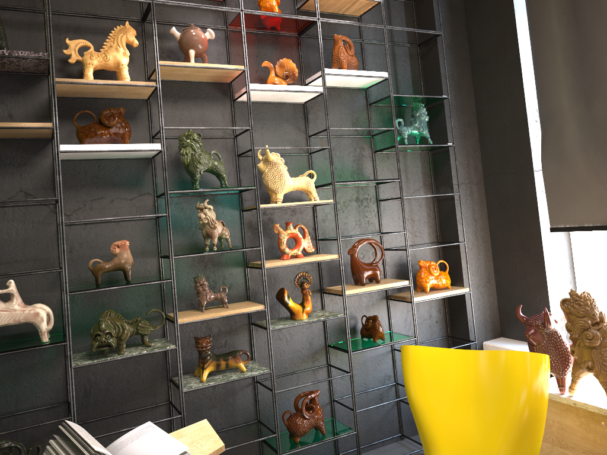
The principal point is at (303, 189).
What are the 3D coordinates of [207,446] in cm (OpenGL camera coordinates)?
(-41, -110, -225)

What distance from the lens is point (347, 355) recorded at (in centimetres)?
338

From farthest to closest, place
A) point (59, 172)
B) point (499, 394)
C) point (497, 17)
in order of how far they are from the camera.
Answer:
point (497, 17) > point (59, 172) > point (499, 394)

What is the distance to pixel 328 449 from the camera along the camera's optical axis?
10.7 feet

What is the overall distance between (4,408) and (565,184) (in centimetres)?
332

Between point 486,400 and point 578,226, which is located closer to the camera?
point 486,400

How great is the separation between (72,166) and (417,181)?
228 cm

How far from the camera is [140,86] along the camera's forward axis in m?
2.69

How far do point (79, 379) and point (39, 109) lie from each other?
1401mm

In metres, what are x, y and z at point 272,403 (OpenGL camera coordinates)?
(-0.17, -1.16, -2.85)

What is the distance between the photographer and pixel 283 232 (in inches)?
122

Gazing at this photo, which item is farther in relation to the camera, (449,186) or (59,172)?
(449,186)

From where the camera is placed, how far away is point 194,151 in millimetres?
2838

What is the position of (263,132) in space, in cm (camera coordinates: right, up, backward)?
(-25, 36, -327)

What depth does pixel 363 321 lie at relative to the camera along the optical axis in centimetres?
346

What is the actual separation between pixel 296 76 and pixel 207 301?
4.76 ft

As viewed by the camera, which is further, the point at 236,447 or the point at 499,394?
the point at 236,447

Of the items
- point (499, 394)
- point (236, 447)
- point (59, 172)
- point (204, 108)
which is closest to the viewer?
point (499, 394)

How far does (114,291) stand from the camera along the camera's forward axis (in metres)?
2.79

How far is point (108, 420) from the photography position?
271 cm

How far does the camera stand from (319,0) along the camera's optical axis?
3.36 meters

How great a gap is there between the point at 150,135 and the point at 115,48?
50 centimetres

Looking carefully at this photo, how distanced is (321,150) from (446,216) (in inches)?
45.0
